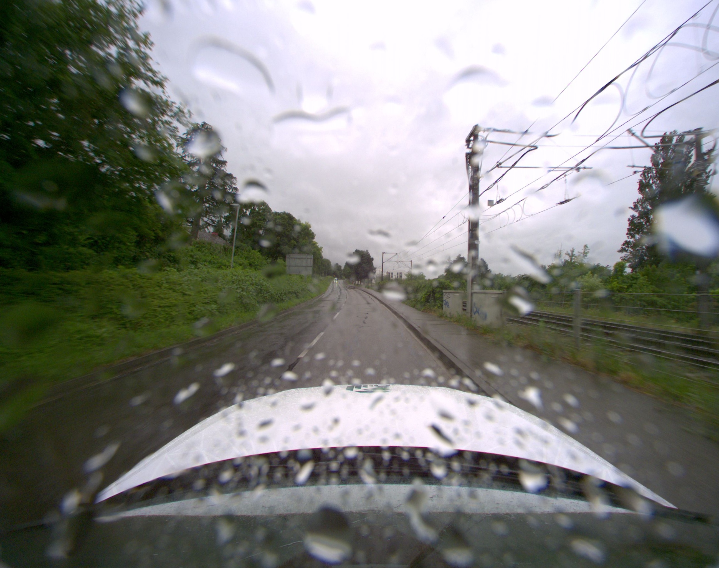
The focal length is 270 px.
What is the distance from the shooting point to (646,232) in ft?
166

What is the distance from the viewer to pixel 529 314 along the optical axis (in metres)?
6.30

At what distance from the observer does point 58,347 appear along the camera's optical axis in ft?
16.1

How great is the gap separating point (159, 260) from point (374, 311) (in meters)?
12.9

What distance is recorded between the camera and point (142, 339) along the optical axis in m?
6.11

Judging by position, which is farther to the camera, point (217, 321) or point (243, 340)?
point (243, 340)

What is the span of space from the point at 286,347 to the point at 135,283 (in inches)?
233

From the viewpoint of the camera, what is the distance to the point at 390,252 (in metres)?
48.4

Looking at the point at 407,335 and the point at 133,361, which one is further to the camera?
the point at 407,335

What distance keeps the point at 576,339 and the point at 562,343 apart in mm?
458

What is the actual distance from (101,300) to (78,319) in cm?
89

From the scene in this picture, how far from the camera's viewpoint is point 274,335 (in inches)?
326

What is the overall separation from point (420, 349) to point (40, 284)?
29.4 feet

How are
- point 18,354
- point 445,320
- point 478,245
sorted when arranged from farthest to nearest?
1. point 445,320
2. point 478,245
3. point 18,354

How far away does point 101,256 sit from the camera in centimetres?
1235

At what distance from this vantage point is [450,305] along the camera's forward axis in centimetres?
1066

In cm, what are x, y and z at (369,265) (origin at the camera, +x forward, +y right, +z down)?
(7563, 149, -475)

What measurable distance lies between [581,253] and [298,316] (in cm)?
3609

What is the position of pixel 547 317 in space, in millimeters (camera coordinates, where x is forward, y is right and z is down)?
(5656, 3855, 725)

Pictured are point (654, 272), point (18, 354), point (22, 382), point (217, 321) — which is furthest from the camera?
point (654, 272)

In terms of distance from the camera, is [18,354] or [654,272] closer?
[18,354]

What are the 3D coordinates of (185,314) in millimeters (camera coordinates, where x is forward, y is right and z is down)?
(8312, -5520, 971)

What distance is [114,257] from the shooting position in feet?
41.2
